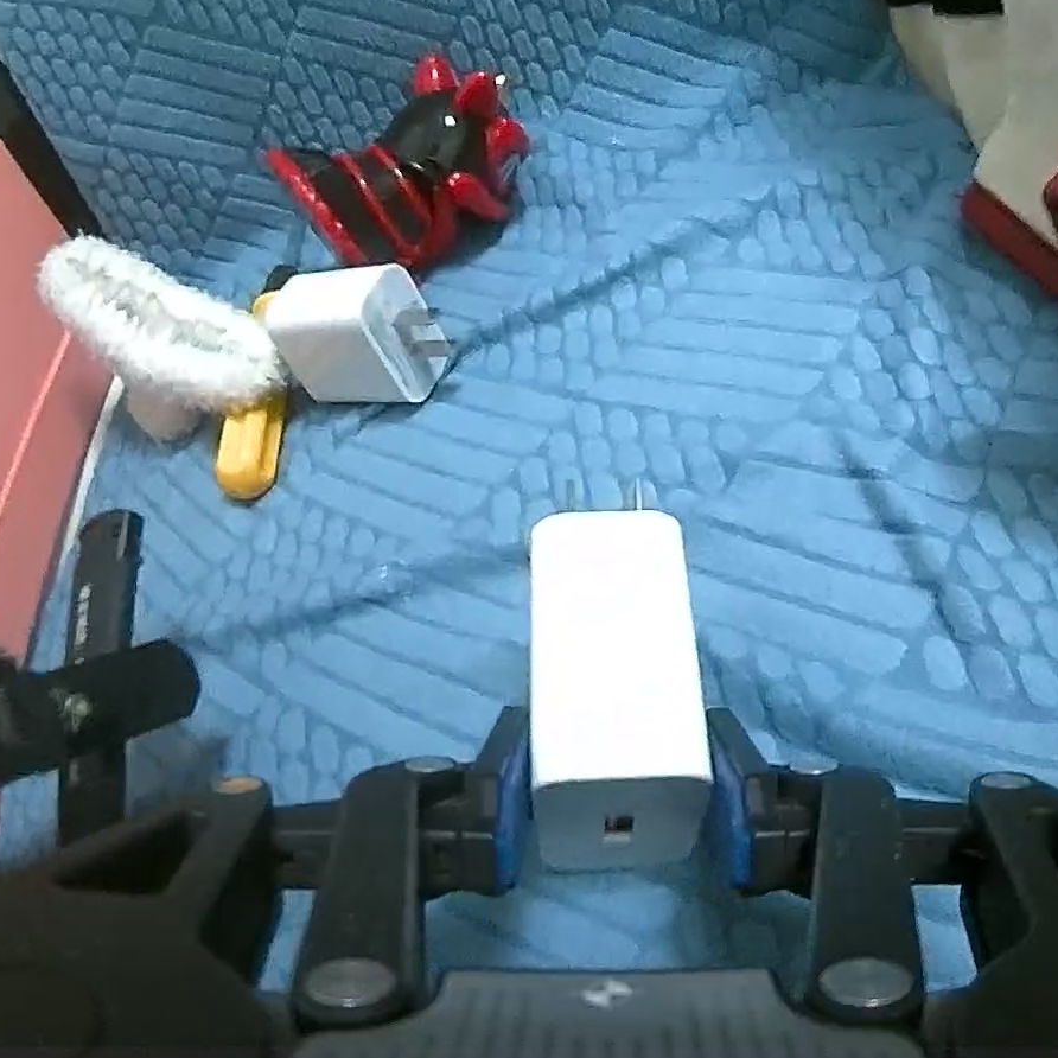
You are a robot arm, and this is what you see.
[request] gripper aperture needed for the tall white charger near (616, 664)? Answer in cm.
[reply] Approximately 2.6 centimeters
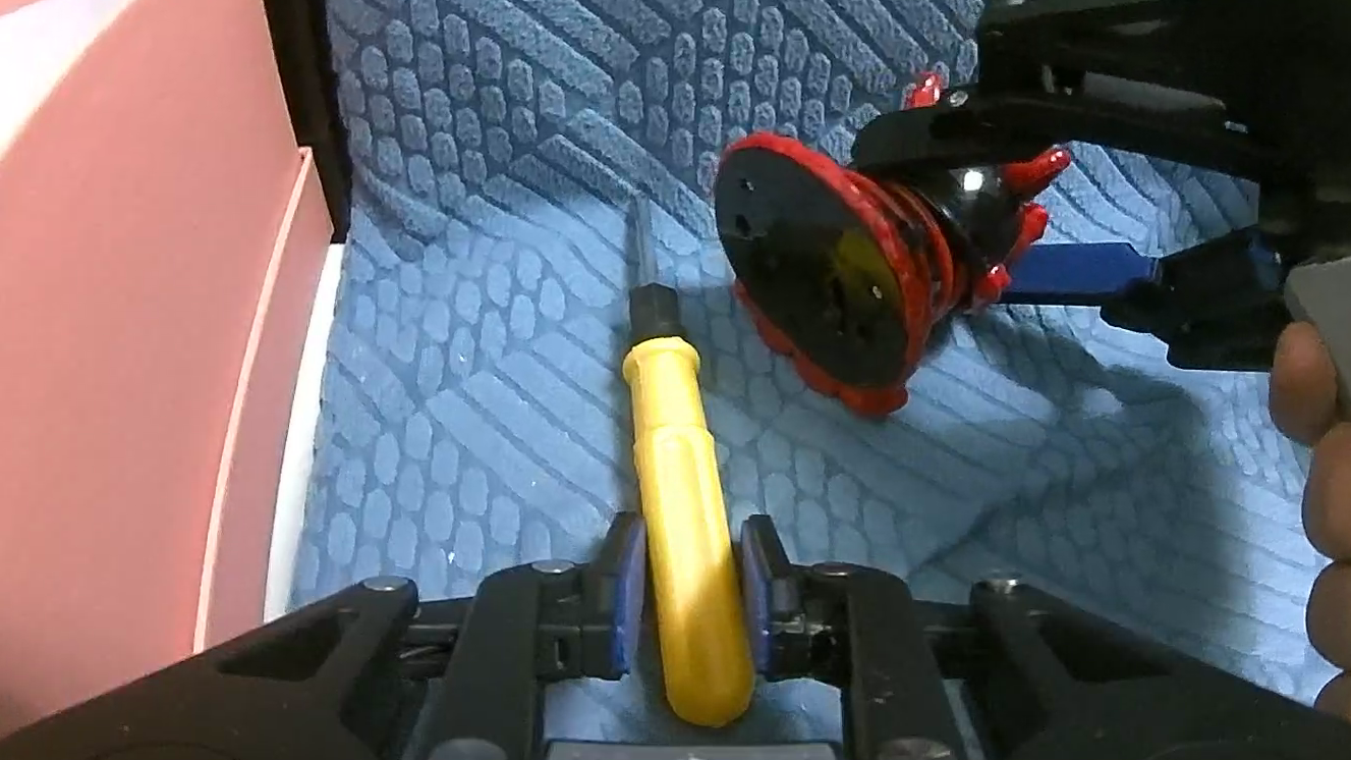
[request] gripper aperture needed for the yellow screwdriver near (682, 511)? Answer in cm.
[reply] Approximately 1.8 centimeters
